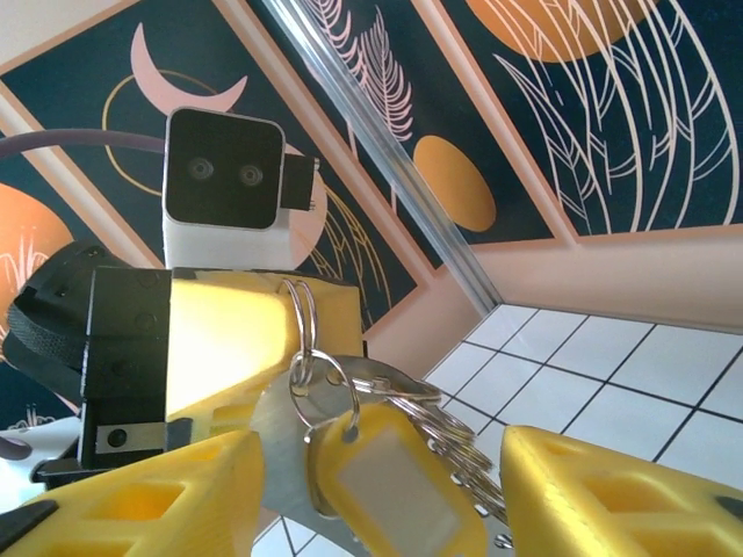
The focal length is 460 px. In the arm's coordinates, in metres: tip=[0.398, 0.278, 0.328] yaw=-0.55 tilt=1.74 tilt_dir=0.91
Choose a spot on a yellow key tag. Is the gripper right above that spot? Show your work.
Yellow key tag: at (389, 476)
Where the gripper would land: (381, 452)
Error right in the image ≈ -0.001 m
Error up in the image ≈ -0.003 m
Image right, in the arm's axes = (cos(yaw), sin(yaw)) = (cos(-0.55), sin(-0.55)) = (0.853, -0.523)
Image up, in the arm's axes = (-sin(yaw), cos(yaw)) = (0.523, 0.853)
Move = error right × image right + error up × image up = -0.001 × (0.853, -0.523) + (-0.003) × (0.523, 0.853) = (-0.002, -0.002) m
New position = tip + move = (0.398, 0.278) + (-0.002, -0.002) = (0.396, 0.276) m
Length of the move = √((-0.002)² + (-0.002)²) = 0.003 m
Lined up (within 0.02 m)? 0.003 < 0.02, so yes
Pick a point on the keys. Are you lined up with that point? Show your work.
Keys: at (435, 419)
Where the gripper would land: (381, 452)
Error right in the image ≈ 0.012 m
Error up in the image ≈ 0.005 m
Image right, in the arm's axes = (cos(yaw), sin(yaw)) = (cos(-0.55), sin(-0.55)) = (0.853, -0.523)
Image up, in the arm's axes = (-sin(yaw), cos(yaw)) = (0.523, 0.853)
Move = error right × image right + error up × image up = 0.012 × (0.853, -0.523) + 0.005 × (0.523, 0.853) = (0.013, -0.002) m
New position = tip + move = (0.398, 0.278) + (0.013, -0.002) = (0.411, 0.276) m
Length of the move = √(0.013² + (-0.002)²) = 0.013 m
Lined up (within 0.02 m)? 0.013 < 0.02, so yes
